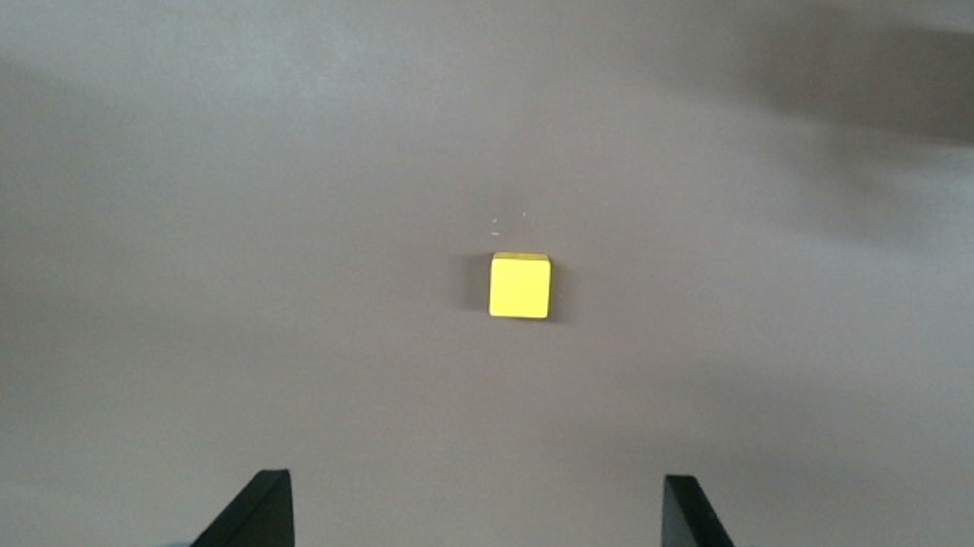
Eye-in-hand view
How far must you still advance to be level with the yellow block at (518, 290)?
37.3 cm
